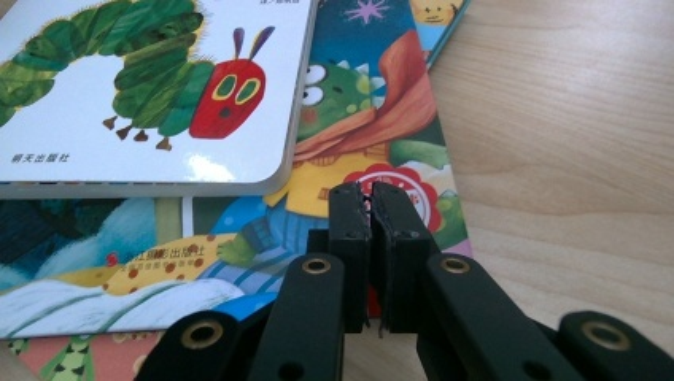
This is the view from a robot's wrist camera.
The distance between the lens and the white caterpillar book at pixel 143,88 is 0.147 meters.
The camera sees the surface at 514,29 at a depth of 0.192 meters.
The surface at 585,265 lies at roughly 0.127 meters from the camera.
